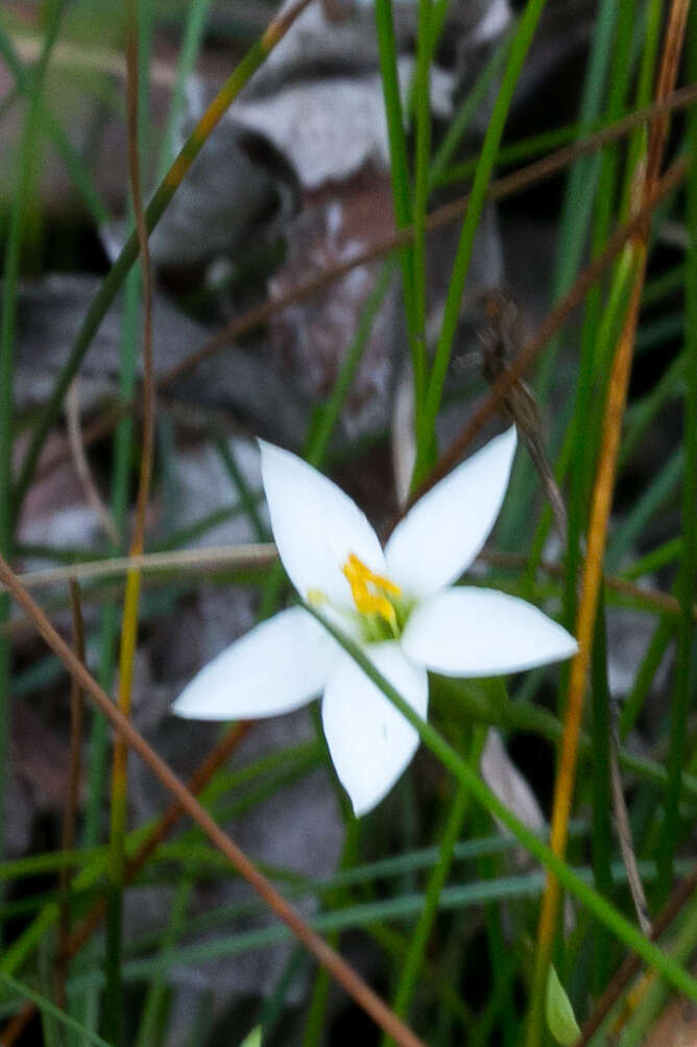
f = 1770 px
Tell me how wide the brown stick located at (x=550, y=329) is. The width of the brown stick located at (x=550, y=329) is 0.1 cm.
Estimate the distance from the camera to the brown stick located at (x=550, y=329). In this image, the depth of the brown stick located at (x=550, y=329) is roughly 12.0 cm.
